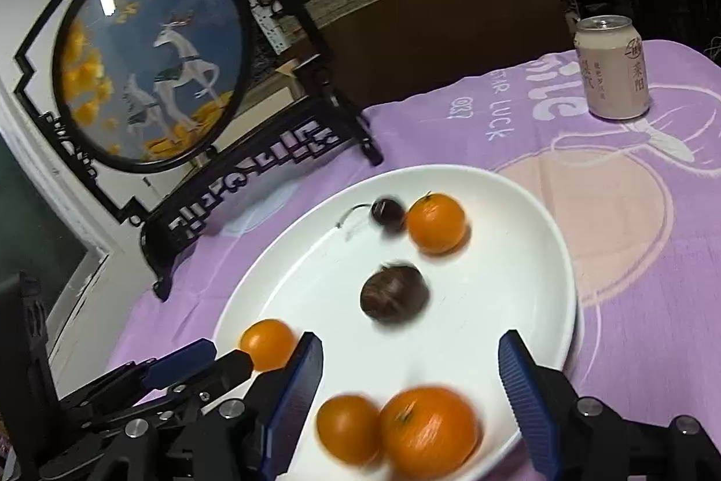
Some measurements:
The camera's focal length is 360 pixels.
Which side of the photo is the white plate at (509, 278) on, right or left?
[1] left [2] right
[2]
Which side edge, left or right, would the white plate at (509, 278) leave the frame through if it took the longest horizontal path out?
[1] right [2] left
[2]
